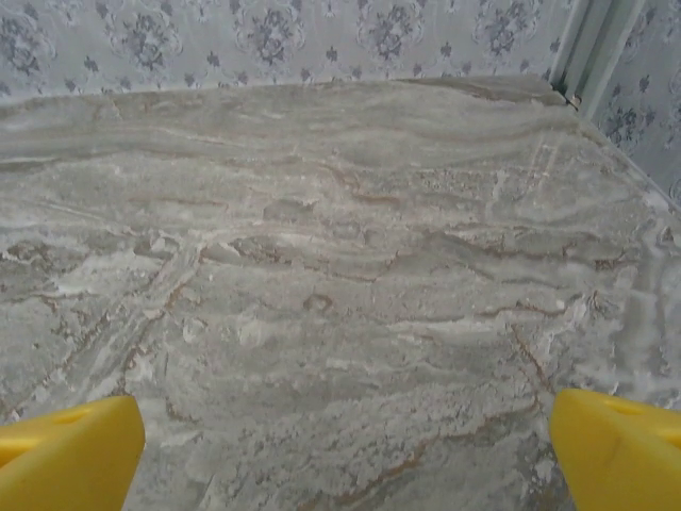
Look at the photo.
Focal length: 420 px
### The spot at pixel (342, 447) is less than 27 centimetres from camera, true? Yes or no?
yes

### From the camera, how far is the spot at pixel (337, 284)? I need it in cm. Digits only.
22.1

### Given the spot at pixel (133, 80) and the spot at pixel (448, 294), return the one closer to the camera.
spot at pixel (448, 294)

